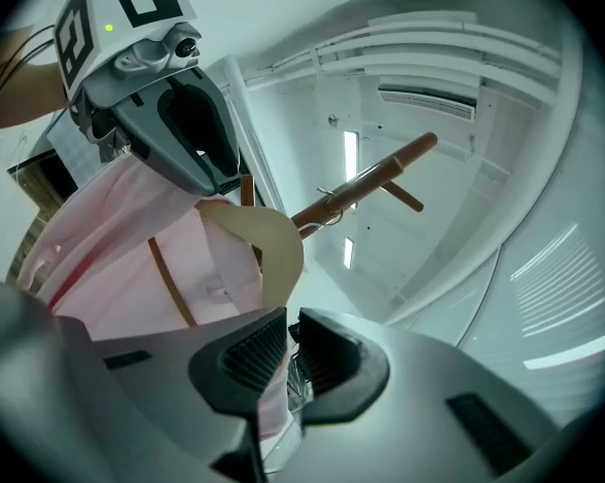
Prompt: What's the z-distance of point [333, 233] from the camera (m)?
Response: Estimated at 3.375 meters.

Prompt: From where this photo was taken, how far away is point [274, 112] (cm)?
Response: Its depth is about 157.3 centimeters.

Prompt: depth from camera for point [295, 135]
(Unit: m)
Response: I'd say 1.910 meters.

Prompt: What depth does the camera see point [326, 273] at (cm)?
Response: 367.2 centimeters.

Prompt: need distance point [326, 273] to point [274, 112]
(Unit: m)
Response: roughly 3.315 meters

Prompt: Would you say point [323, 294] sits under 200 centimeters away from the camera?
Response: nope

